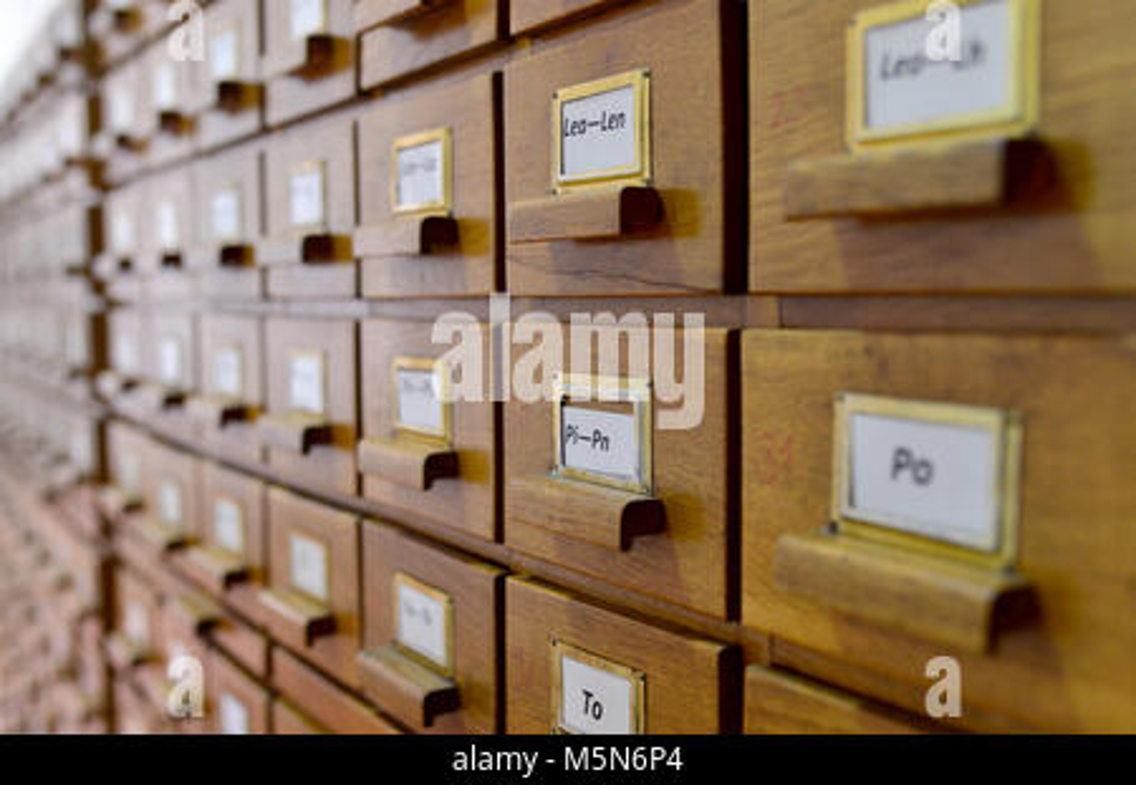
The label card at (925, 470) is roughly 6.1 centimeters across.
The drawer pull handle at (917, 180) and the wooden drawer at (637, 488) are 19.0 centimeters apart.
